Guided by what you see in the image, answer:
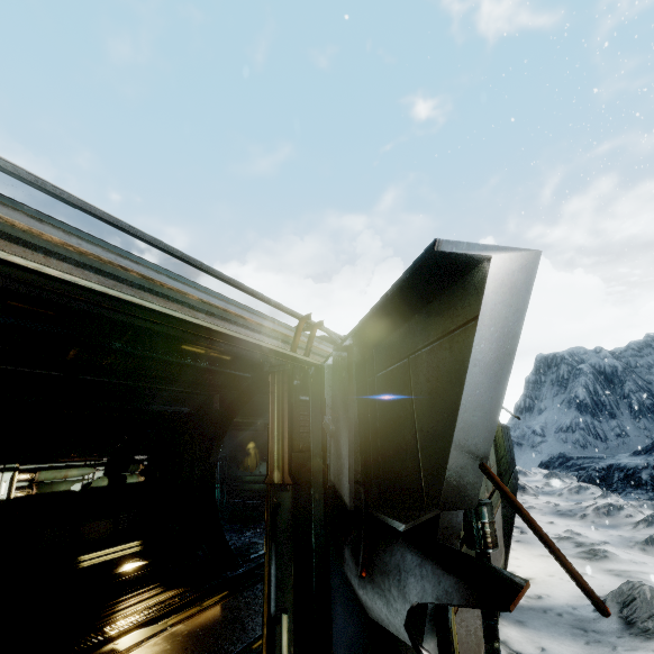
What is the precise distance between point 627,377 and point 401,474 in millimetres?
38748

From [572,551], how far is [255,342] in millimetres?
9864

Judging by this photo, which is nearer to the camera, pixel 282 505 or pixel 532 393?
pixel 282 505

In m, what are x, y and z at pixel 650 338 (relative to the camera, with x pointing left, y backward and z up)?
(-30.37, -34.09, -1.17)

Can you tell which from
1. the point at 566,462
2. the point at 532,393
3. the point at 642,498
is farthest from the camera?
the point at 532,393

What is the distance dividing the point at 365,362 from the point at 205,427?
29.0 ft

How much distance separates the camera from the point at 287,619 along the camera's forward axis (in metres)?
1.67

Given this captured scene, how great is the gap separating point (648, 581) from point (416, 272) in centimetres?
873

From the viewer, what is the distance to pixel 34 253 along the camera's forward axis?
105 cm

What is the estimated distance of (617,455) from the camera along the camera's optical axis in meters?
24.0

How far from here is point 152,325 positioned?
626cm

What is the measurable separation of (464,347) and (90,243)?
57.6 inches

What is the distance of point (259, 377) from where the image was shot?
913cm

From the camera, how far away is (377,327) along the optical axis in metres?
1.37

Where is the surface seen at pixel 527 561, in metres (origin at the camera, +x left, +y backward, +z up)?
(-4.14, -7.39, -4.85)

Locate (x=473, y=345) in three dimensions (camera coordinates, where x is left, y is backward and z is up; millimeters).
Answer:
(-377, -927, -49)

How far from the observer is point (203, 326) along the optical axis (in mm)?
1345

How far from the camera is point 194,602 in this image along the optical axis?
6.53 metres

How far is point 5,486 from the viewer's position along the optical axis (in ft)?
22.9

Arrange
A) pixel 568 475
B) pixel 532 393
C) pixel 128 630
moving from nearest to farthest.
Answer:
pixel 128 630
pixel 568 475
pixel 532 393

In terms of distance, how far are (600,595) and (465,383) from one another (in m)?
7.43

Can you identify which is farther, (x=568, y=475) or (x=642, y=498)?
(x=568, y=475)
